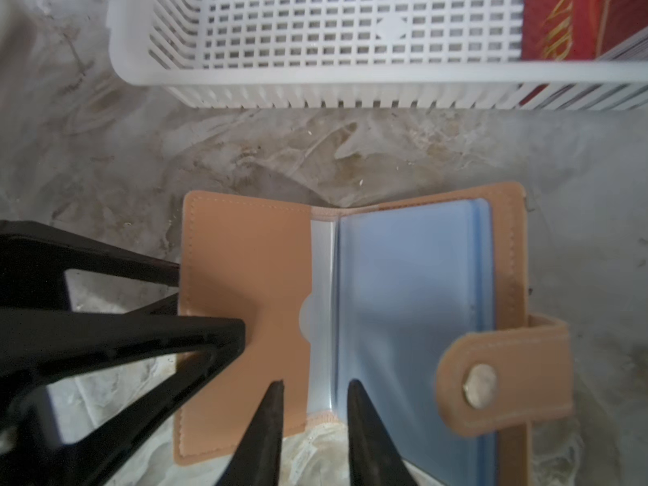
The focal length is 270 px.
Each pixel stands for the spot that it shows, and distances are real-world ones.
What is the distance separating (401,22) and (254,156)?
0.11 meters

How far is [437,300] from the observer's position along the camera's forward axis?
0.339 ft

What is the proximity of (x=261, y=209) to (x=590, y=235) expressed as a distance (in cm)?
15.7

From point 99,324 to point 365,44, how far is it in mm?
169

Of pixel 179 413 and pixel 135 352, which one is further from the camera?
pixel 179 413

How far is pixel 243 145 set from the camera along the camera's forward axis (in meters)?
0.16

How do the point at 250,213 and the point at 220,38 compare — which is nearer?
the point at 250,213

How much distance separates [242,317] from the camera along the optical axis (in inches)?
4.64

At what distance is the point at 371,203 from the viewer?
5.83 inches

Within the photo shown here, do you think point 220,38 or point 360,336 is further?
point 220,38

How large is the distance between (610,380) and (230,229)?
0.18 m

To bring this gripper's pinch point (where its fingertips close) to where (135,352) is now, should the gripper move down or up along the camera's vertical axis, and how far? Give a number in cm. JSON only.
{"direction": "up", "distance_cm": 1.9}

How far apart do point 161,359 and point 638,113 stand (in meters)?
0.28

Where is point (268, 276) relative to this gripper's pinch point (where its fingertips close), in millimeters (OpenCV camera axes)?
(-24, -36, 31)

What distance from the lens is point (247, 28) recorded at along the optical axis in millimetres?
164

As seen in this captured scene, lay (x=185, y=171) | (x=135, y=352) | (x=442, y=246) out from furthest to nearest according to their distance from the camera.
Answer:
(x=185, y=171), (x=442, y=246), (x=135, y=352)

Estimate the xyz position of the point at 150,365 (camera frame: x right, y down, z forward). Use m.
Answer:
(-0.103, 0.068, 0.159)

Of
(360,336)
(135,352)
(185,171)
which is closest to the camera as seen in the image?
(135,352)

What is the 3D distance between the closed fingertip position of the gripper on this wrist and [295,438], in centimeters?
6.9

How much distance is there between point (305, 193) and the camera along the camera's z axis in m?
0.15

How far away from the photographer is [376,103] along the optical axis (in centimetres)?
15.2

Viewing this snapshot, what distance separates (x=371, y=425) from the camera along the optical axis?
7.4cm

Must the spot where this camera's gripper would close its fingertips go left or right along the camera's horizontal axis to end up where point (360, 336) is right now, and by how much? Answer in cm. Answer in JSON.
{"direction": "right", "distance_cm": 1.9}

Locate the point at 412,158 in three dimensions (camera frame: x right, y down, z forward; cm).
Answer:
(4.7, -4.2, 14.7)

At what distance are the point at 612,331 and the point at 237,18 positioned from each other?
254 mm

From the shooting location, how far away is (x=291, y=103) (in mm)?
150

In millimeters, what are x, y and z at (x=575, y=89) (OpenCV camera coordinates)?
(107, -61, 118)
